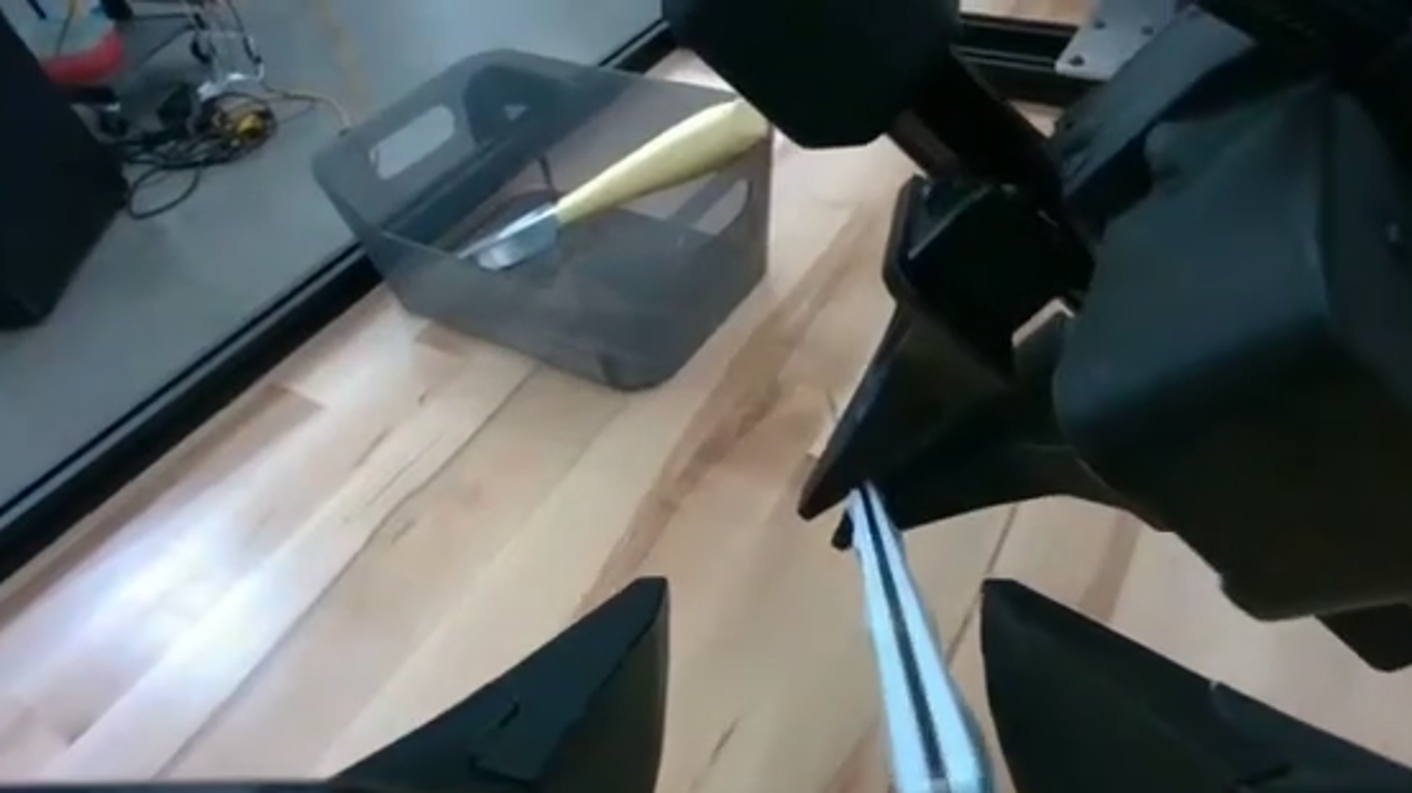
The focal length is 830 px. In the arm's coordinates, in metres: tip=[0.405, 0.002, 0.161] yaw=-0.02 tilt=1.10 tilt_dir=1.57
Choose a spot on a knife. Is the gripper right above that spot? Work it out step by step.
Knife: at (911, 704)
Spot straight below the gripper: below the image
Offset right in the image ~ 0.009 m
Offset up in the image ~ -0.015 m (measured in the arm's xy plane; from this camera angle, the point appears above the landing spot)
Image right, in the arm's axes = (cos(yaw), sin(yaw)) = (cos(-0.02), sin(-0.02)) = (1.000, -0.020)
Image up, in the arm's axes = (-sin(yaw), cos(yaw)) = (0.020, 1.000)
Move = offset right * image right + offset up * image up = 0.009 * (1.000, -0.020) + (-0.015) * (0.020, 1.000) = (0.009, -0.015) m
Goal = tip + move = (0.405, 0.002) + (0.009, -0.015) = (0.414, -0.013) m
Length of the move = sqrt(0.009**2 + (-0.015)**2) = 0.017 m
Lined up (within 0.02 m)? 0.017 < 0.02, so yes
